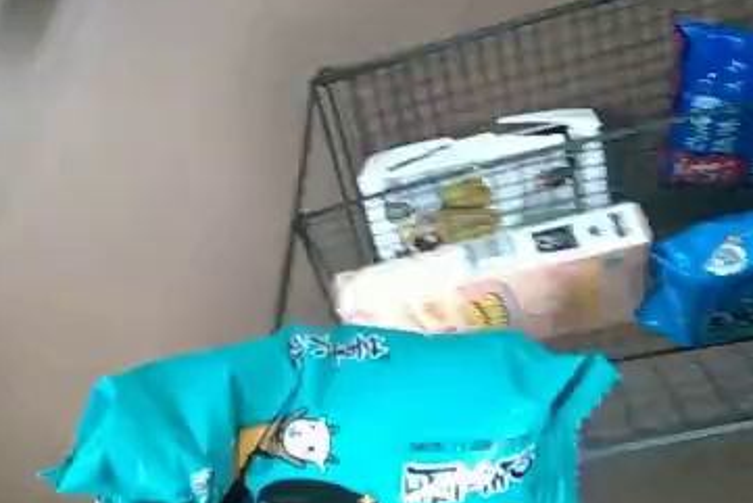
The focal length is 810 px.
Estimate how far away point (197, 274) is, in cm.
64.9
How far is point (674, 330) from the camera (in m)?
0.417
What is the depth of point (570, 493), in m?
0.154
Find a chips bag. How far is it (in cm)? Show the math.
Location: (407, 460)
Endpoints: (71, 455), (574, 486)
Apparent span = √((574 − 71)² + (486 − 455)²) = 504 px
Actual span ≈ 9.5 cm
Distance from the camera = focal length × actual span ÷ apparent span = 810 × 9.5 ÷ 504 = 15.3 cm
